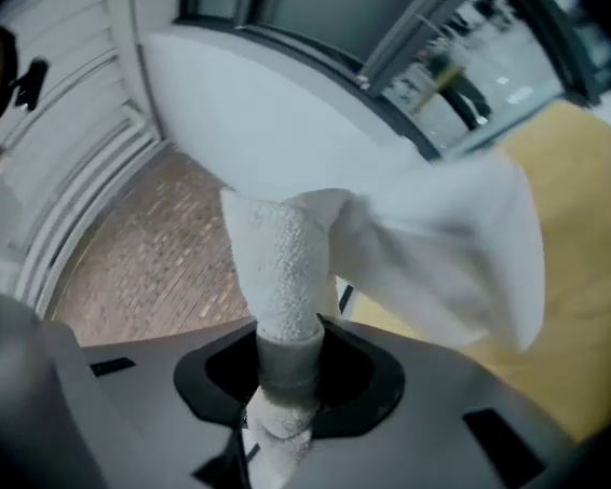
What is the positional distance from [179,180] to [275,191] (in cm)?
104.3

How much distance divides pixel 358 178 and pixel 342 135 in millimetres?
217

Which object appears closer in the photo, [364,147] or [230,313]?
[364,147]

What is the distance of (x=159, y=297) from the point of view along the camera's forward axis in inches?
40.42

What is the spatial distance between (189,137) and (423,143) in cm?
175.6

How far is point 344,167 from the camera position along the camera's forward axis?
0.705 metres

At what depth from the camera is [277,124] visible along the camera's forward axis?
2.170 ft

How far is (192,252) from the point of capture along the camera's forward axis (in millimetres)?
1219

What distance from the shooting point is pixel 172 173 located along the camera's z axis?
1.246m

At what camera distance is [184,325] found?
3.491 ft

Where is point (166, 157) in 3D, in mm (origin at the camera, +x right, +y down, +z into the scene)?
(-1453, -919, 1240)

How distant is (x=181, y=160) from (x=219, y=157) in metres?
0.638

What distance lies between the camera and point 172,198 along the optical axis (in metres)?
1.217

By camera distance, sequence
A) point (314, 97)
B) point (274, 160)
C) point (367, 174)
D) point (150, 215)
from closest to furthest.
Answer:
point (314, 97) < point (367, 174) < point (274, 160) < point (150, 215)

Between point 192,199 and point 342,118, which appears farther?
point 192,199

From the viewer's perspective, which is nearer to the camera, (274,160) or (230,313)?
(274,160)

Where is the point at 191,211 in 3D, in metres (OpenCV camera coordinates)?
(-1.040, -0.301, 1.273)

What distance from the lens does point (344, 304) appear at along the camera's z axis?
60.97 inches

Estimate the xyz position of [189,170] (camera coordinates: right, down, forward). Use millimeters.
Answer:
(-1166, -751, 1322)

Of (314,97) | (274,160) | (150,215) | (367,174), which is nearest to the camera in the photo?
(314,97)

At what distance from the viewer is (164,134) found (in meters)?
1.215

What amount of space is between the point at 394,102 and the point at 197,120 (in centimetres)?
133.0

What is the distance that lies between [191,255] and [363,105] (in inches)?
62.42
